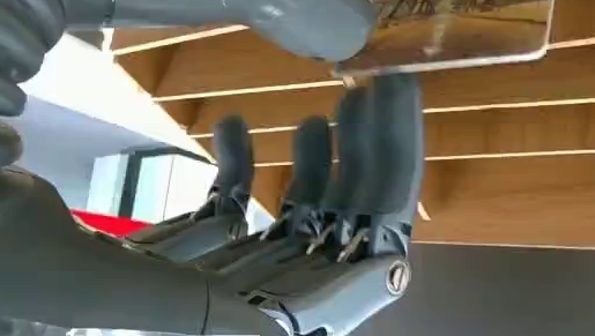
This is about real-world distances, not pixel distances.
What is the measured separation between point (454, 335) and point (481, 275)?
0.04m

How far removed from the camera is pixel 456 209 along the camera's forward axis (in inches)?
9.62

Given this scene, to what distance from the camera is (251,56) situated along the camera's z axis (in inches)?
8.58

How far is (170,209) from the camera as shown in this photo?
366.9cm

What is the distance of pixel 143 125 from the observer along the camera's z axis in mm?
618

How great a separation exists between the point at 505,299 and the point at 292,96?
179 mm

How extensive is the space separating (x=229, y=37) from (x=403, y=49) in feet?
0.37

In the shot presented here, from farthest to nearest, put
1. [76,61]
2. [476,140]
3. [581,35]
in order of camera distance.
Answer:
[76,61] → [476,140] → [581,35]

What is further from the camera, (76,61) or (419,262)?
(76,61)

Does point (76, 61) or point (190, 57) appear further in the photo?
point (76, 61)

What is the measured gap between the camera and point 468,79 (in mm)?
181

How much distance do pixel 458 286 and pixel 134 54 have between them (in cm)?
22.7

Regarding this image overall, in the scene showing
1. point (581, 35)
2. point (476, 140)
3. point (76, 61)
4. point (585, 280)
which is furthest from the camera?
point (76, 61)

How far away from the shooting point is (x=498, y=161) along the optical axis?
0.792ft

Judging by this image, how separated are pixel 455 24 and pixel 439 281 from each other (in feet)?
0.73

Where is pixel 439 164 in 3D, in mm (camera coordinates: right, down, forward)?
(74, -2, 252)

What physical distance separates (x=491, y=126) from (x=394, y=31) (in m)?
0.08

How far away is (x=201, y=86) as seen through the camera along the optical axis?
0.744 ft

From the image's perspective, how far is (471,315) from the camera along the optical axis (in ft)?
0.96

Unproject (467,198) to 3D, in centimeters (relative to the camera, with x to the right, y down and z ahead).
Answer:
(8.6, 1.5, 24.4)

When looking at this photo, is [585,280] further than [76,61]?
No

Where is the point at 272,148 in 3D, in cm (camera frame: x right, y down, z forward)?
(-1.2, -1.0, 25.7)

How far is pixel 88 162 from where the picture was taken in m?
4.32
